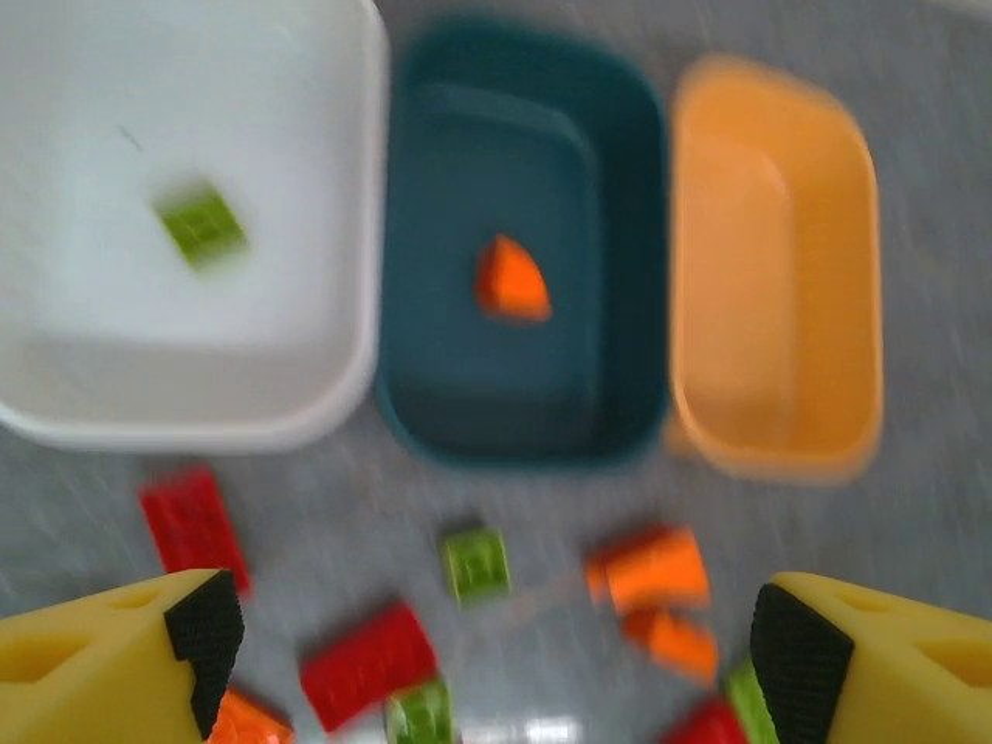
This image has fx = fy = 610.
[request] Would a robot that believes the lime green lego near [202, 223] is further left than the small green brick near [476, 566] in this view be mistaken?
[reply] No
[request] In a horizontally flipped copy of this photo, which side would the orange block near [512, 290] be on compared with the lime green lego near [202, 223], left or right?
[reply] Left
